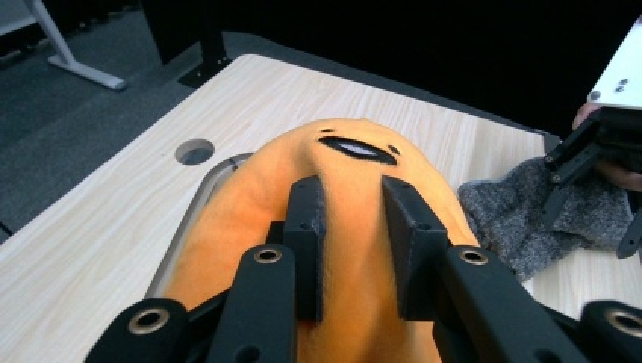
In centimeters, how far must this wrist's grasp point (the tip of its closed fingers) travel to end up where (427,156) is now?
34.8

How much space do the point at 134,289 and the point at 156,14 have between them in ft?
4.489

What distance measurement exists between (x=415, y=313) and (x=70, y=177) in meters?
1.536

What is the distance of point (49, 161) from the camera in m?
1.308

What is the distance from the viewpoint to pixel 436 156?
43.4 centimetres

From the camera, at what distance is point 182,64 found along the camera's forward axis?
5.896ft

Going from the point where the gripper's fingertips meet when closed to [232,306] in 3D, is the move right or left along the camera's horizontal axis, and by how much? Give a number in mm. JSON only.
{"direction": "left", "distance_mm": 25}

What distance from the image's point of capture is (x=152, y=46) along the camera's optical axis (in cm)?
191.9

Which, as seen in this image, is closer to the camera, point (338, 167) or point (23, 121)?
point (338, 167)

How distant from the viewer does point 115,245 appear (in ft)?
1.083

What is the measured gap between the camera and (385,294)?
0.088m

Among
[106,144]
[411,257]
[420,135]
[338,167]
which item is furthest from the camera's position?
[106,144]

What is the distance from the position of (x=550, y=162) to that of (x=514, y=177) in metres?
0.066

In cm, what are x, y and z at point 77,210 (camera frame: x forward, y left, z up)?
(35.6, 26.6, -3.2)

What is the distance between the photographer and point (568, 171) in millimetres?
299

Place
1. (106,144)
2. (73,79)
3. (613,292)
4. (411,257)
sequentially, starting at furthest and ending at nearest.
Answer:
(73,79) > (106,144) > (613,292) > (411,257)

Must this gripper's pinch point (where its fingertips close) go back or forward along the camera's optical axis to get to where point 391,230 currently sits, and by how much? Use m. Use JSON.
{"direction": "back", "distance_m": 0.022}

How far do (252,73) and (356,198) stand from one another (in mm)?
504

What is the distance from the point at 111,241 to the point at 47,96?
1.739 meters

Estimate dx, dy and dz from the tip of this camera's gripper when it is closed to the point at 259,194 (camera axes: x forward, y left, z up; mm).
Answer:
(5, 32, 3)

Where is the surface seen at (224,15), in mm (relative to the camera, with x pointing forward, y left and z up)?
(1532, 451, 778)

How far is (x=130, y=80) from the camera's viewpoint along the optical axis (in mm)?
1686

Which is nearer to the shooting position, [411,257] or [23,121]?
[411,257]

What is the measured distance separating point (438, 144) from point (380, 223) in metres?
0.389

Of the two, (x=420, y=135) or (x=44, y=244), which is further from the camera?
(x=420, y=135)

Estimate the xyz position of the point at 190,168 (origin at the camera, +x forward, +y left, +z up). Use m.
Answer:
(0.403, 0.161, 0.016)

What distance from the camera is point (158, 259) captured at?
32.3 centimetres
